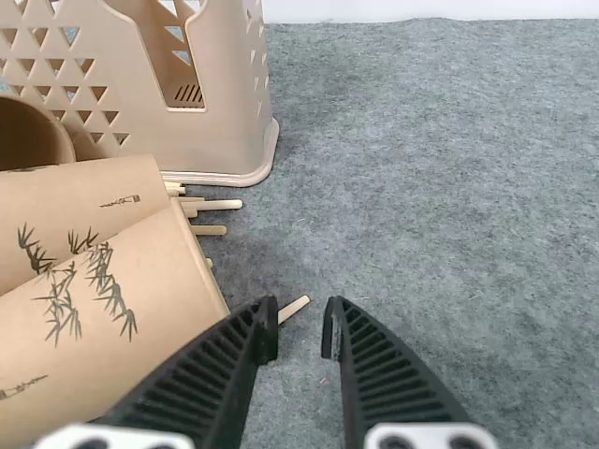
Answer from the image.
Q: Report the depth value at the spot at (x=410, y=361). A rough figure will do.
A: About 0.10 meters.
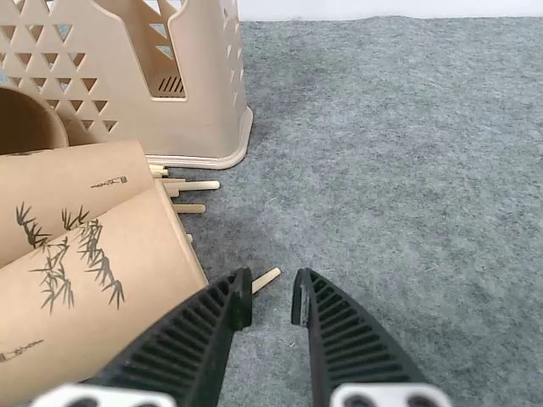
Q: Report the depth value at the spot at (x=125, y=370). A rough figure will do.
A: About 0.08 meters.
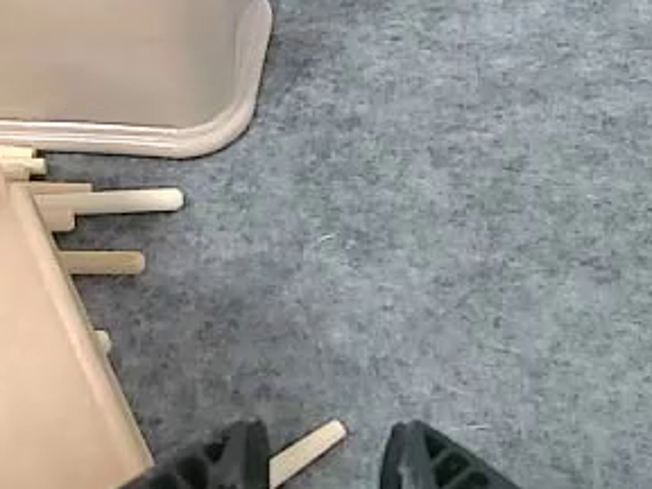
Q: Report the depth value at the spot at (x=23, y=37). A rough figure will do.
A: About 0.25 meters.
